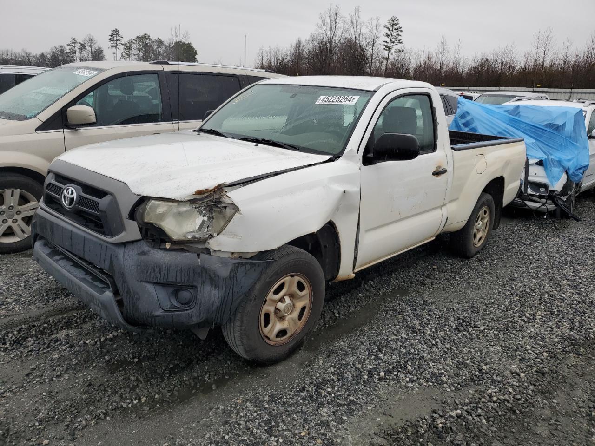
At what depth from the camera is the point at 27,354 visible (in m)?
3.15

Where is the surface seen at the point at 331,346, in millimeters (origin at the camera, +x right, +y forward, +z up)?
(248, 3469, -908)

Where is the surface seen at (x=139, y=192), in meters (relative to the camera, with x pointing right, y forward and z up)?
(-0.90, 2.68, 0.18)

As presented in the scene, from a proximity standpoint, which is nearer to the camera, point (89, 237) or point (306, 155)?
point (89, 237)

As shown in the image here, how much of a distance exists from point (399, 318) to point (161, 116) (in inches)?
146

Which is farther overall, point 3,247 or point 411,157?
point 3,247

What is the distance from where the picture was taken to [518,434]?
271 cm

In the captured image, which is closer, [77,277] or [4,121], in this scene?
[77,277]

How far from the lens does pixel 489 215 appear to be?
5.61 meters

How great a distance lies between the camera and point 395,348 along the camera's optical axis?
3486mm

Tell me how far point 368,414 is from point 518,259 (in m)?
3.62

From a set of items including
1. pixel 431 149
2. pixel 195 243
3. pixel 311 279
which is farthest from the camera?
pixel 431 149

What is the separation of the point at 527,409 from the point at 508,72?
43.3m

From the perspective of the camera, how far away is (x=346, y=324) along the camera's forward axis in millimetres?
3814

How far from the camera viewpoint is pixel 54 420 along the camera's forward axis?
8.45 ft

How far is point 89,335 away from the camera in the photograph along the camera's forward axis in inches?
134

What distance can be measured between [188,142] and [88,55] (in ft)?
206

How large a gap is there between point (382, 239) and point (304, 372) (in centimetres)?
127

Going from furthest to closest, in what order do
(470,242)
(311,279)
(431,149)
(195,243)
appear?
1. (470,242)
2. (431,149)
3. (311,279)
4. (195,243)

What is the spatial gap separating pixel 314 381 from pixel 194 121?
13.2 ft

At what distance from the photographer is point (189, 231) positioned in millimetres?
2643

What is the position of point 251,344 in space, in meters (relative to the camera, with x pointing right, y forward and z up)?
(-0.28, 2.92, -0.75)

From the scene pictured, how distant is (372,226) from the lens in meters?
3.66
